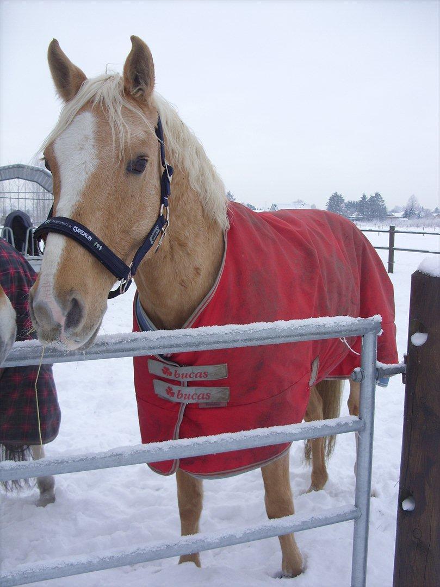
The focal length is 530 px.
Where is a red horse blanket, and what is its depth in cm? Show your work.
Pixel: (274, 372)
Edge pixels: (152, 468), (354, 226)
Size in the image = √((354 − 152)² + (468 − 226)²) = 315 px
Physical size ≈ 110.0 cm
Depth = focal length × physical size ÷ size in the image = 530 × 110.0 ÷ 315 = 185.1 cm
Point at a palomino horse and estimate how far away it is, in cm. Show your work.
Pixel: (190, 279)
Edge pixels: (50, 44), (301, 570)
Size in the image = √((301 − 50)² + (570 − 44)²) = 583 px
Physical size ≈ 193.4 cm
Depth = focal length × physical size ÷ size in the image = 530 × 193.4 ÷ 583 = 175.8 cm
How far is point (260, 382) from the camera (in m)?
1.766
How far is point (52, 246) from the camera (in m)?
1.342
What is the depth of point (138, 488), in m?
2.623
